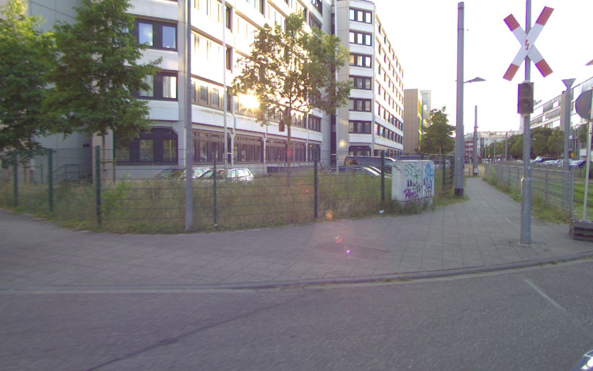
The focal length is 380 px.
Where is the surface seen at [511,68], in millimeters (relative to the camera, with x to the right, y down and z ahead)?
(4058, -2126, 7116)

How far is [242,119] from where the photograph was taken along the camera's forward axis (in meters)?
31.8

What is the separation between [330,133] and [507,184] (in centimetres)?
3854

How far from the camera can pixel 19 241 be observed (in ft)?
22.5

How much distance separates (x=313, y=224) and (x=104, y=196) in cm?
456

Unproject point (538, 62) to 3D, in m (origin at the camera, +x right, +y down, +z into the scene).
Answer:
(4.41, -2.15, 6.87)

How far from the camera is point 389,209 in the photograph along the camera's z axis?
1049 centimetres

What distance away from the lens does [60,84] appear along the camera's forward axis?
12.7 metres

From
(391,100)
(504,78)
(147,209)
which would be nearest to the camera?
(504,78)

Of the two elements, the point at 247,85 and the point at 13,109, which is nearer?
the point at 247,85

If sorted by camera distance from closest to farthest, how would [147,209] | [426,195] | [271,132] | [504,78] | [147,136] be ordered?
[504,78] < [147,209] < [426,195] < [147,136] < [271,132]

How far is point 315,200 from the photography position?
9360mm

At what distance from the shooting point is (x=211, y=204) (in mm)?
9270

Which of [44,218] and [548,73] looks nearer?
[548,73]

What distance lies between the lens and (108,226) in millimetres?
7890

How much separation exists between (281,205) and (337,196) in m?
2.06

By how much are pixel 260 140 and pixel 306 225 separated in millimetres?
28007

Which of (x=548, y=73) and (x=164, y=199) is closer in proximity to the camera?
(x=548, y=73)

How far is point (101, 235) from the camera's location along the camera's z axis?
732 centimetres

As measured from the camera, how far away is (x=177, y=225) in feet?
26.1

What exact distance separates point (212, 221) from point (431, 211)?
20.0 feet

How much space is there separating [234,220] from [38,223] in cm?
444

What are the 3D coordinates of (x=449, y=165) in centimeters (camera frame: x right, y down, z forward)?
(601, -75, 1494)
